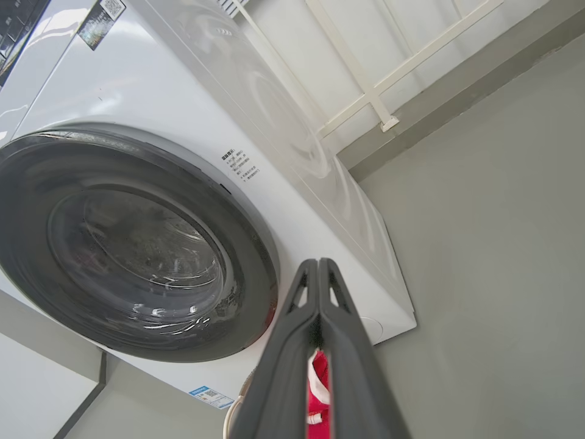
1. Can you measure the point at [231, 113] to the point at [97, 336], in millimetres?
Roughly 542 mm in a straight line.
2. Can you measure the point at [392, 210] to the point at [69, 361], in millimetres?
Roughly 1917 mm in a straight line.
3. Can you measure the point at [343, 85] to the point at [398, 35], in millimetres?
Roughly 283 mm in a straight line.
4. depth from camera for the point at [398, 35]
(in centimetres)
I'd estimate 123.6 cm.
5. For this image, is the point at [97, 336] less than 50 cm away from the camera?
No
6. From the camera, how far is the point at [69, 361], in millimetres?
Somewhere near 1651 mm.
